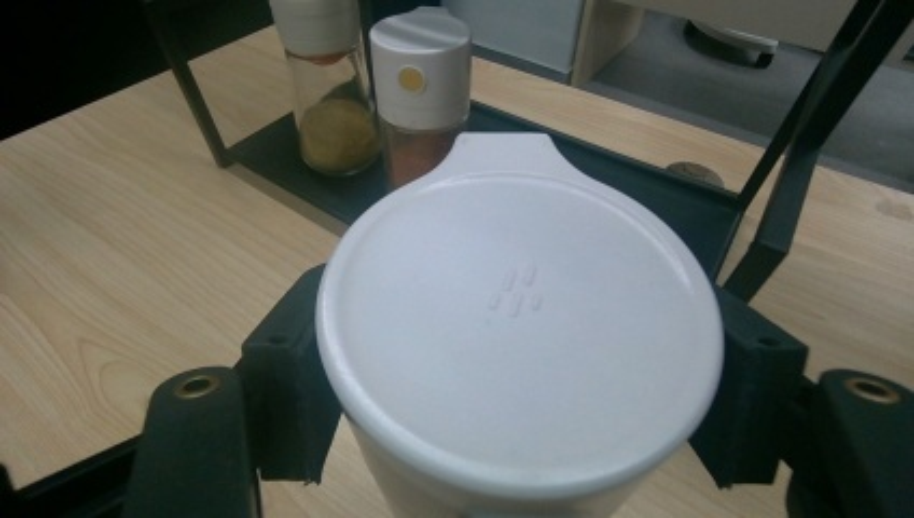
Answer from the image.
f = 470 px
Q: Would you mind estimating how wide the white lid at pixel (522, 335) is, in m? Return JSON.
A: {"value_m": 0.058}
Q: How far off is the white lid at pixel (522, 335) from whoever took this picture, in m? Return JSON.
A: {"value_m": 0.067}
